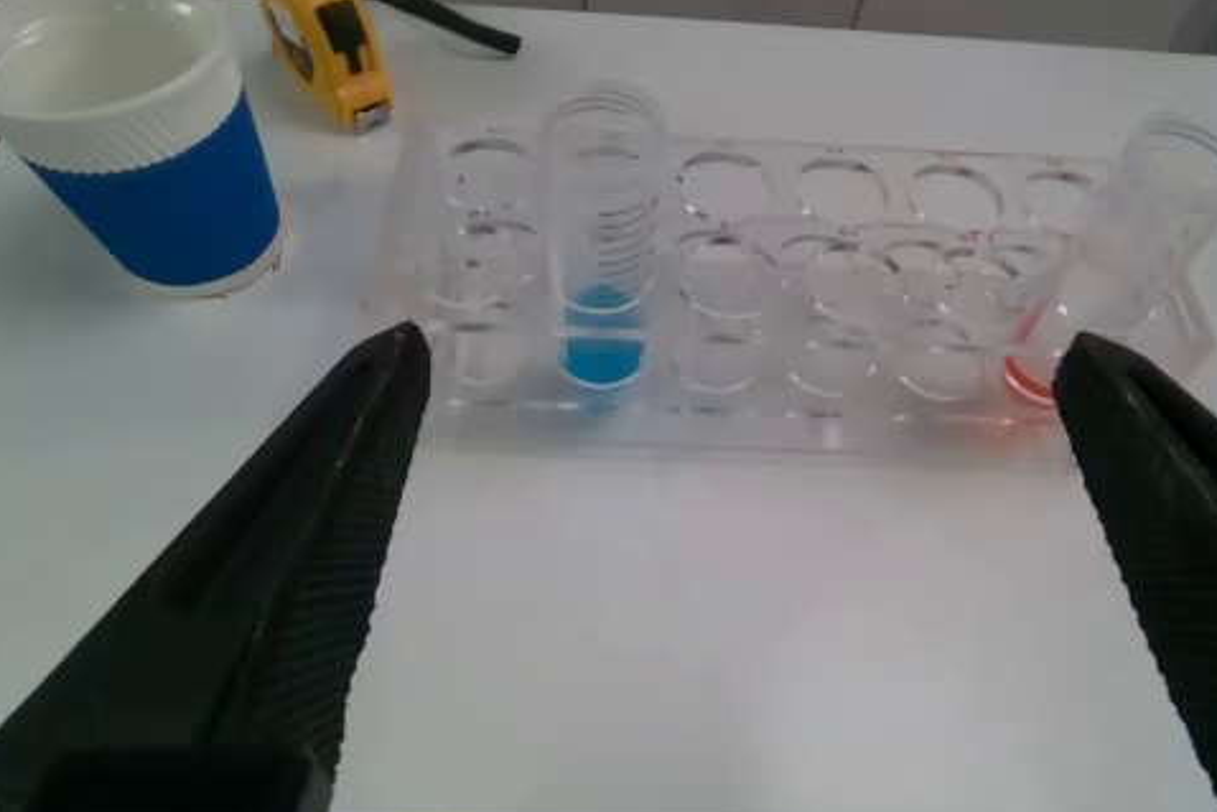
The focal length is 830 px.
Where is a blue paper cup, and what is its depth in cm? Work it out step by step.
Location: (87, 59)
Endpoints: (59, 198), (228, 28)
Apparent size = sqrt((228 - 59)**2 + (198 - 28)**2) = 240 px
Actual size ~ 7.5 cm
Distance from the camera = focal length * actual size / apparent size = 830 * 7.5 / 240 = 25.9 cm
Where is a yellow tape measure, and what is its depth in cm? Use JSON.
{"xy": [327, 42], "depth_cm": 32.8}
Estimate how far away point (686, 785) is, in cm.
22.5
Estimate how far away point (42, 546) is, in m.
0.251
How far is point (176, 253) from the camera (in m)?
0.281
